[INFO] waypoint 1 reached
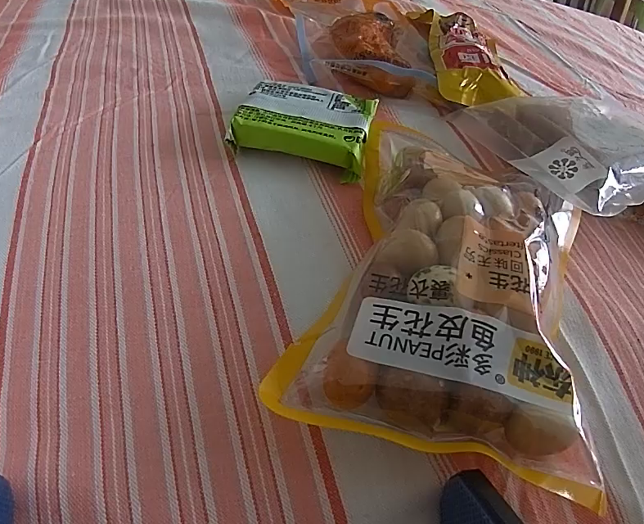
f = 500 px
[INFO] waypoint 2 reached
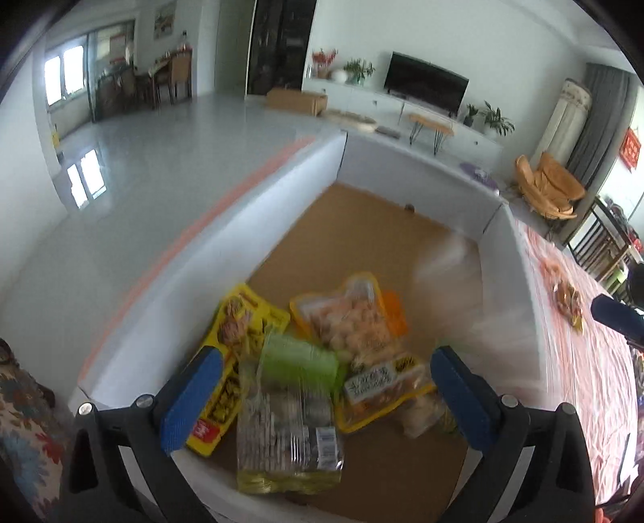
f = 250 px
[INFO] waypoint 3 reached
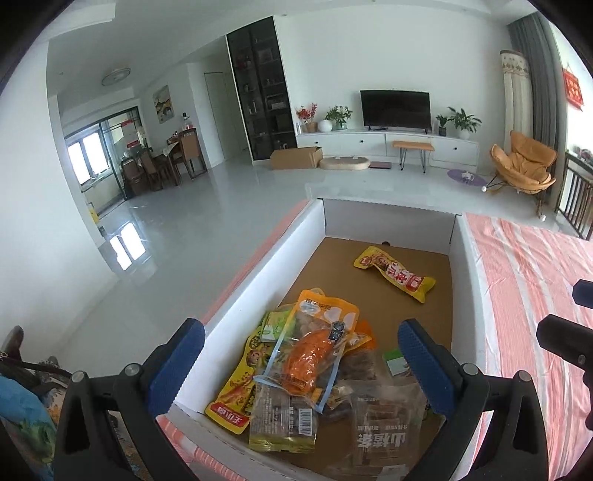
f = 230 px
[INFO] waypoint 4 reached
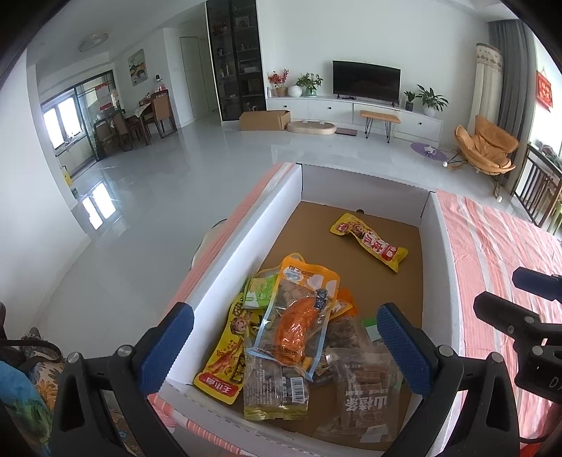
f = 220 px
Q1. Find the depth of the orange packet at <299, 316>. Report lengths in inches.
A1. 9.4

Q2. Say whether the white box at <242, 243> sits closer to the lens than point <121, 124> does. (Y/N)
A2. Y

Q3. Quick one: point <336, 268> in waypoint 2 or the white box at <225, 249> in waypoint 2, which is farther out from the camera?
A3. point <336, 268> in waypoint 2

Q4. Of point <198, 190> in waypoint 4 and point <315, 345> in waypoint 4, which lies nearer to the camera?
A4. point <315, 345> in waypoint 4

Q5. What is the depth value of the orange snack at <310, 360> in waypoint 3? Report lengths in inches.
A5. 9.0

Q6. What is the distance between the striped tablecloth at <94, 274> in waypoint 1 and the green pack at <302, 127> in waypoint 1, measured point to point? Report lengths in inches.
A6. 3.8

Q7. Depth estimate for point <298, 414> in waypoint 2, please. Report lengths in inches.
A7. 5.4

